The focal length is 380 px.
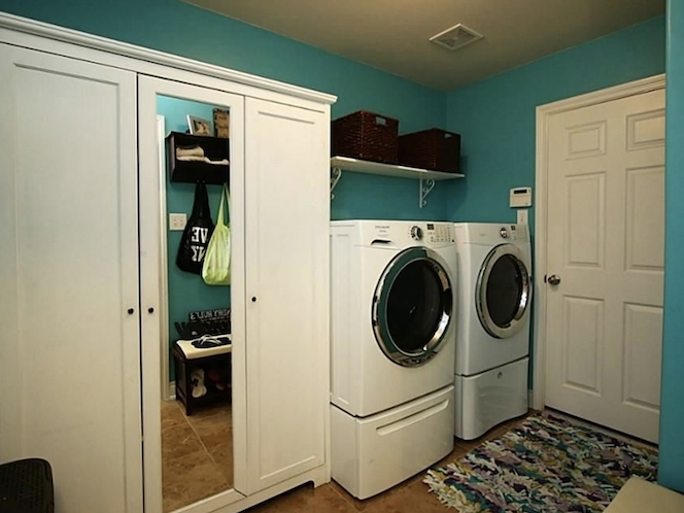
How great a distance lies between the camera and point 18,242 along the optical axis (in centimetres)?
124

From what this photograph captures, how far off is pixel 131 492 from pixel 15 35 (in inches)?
62.5

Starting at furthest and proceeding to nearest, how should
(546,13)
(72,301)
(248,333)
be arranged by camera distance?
1. (546,13)
2. (248,333)
3. (72,301)

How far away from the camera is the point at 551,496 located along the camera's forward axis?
5.82 ft

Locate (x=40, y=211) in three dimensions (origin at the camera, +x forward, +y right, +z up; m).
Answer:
(1.27, -0.98, 0.15)

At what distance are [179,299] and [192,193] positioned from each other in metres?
0.43

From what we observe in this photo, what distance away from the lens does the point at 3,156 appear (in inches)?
47.5

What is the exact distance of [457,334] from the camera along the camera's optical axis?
7.29ft

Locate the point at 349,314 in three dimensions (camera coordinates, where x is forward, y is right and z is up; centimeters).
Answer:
(182, 4, -28)

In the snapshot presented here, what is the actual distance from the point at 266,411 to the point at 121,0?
6.55 feet

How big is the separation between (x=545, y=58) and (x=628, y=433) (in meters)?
2.43

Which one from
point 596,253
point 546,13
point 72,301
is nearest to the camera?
point 72,301

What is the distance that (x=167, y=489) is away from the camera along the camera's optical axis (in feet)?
5.00

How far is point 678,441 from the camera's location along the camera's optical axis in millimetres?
883

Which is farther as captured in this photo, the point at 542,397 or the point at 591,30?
the point at 542,397

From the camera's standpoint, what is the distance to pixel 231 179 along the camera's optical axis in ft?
5.24

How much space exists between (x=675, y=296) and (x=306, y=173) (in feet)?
4.60

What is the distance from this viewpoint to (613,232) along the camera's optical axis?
231cm

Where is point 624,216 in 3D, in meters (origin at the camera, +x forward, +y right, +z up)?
(2.26, 1.70, 0.24)

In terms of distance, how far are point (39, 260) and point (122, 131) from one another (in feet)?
1.68

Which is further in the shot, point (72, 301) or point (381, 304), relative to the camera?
point (381, 304)

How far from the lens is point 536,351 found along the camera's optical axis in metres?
2.63

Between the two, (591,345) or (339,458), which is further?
(591,345)
